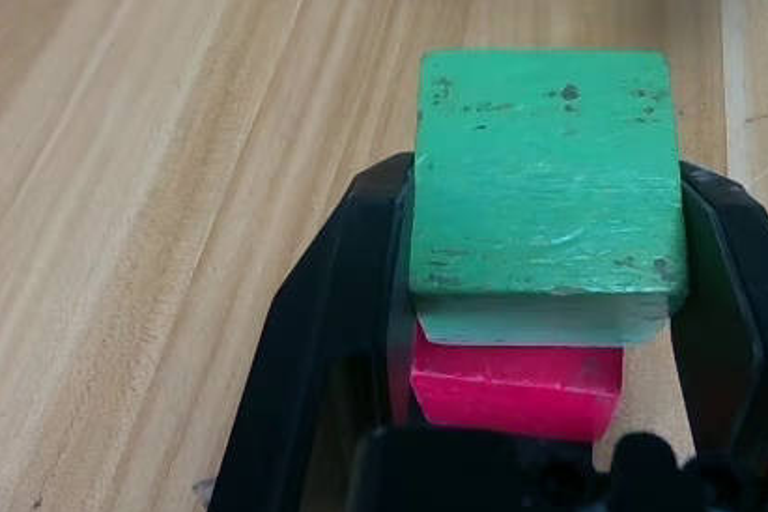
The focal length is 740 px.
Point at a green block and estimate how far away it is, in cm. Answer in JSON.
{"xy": [548, 213], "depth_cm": 10.5}
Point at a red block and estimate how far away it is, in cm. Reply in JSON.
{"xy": [542, 391], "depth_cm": 13.5}
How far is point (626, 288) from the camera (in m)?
0.101
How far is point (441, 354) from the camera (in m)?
0.137
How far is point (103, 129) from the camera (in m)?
0.224
